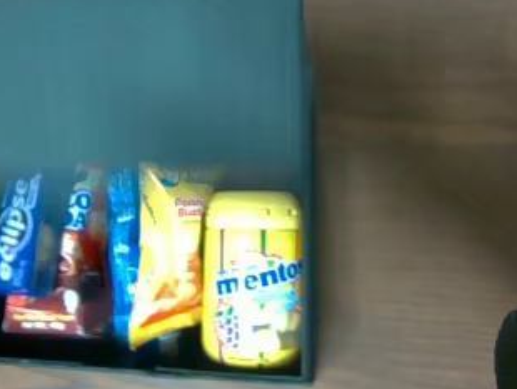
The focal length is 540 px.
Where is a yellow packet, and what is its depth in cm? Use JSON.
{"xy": [174, 191], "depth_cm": 31.8}
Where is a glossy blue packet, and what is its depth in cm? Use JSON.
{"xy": [22, 244], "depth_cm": 33.1}
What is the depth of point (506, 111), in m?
0.381
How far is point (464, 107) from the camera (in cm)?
38.6
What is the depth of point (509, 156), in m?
0.368
